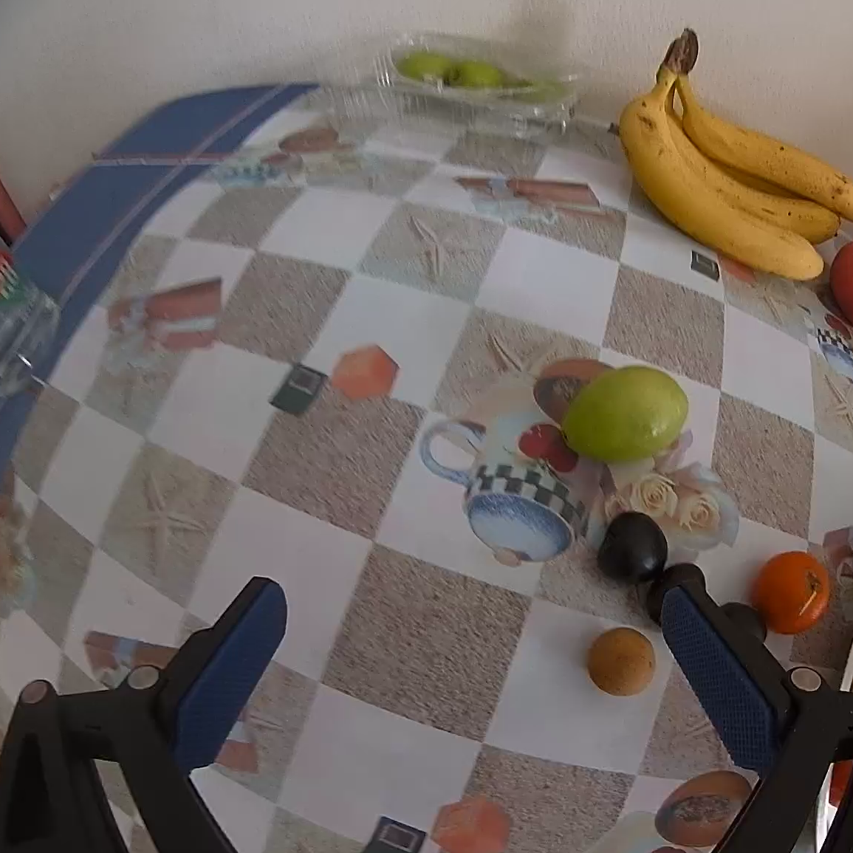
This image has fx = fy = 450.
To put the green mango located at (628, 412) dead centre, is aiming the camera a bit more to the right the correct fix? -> Yes
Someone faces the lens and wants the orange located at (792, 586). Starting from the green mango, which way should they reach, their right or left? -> Left
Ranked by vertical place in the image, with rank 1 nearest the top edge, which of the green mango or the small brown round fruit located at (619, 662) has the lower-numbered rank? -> The green mango
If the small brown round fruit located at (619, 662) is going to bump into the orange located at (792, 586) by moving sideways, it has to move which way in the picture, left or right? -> Right
